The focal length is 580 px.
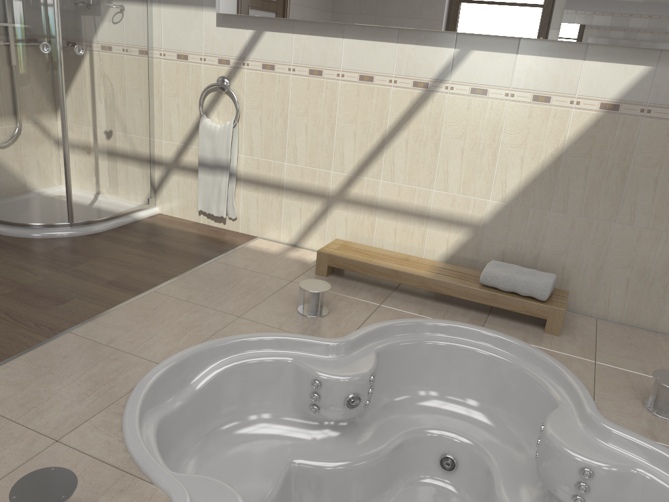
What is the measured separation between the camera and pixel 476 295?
2.83m

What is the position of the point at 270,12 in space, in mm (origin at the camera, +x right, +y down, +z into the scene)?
(-345, -1295, 3142)

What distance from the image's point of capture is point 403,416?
8.78ft

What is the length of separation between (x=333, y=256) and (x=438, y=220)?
61cm

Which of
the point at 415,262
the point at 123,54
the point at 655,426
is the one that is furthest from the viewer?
the point at 123,54

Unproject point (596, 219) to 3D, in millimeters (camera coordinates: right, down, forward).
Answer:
(1281, -152, 2837)

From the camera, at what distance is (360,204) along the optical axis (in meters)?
3.33

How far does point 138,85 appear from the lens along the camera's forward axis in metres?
3.57

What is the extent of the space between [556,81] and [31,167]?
110 inches

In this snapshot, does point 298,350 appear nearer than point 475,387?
Yes

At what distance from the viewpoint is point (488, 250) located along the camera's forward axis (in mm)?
3098

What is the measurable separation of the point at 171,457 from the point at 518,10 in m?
2.41

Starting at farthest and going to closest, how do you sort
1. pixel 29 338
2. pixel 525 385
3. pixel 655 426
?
1. pixel 525 385
2. pixel 29 338
3. pixel 655 426

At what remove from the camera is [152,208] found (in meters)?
3.93

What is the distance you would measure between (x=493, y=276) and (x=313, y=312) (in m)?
0.89

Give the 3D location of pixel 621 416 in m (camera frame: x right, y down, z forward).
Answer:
(1.06, 0.61, 2.14)

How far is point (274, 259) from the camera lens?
3343mm

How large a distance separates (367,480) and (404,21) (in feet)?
7.06

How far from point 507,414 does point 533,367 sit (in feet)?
0.85

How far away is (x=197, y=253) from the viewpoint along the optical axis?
3.31 m

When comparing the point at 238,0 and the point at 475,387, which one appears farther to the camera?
the point at 238,0

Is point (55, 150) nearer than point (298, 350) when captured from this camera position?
No

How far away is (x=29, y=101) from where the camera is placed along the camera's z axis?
3110 mm
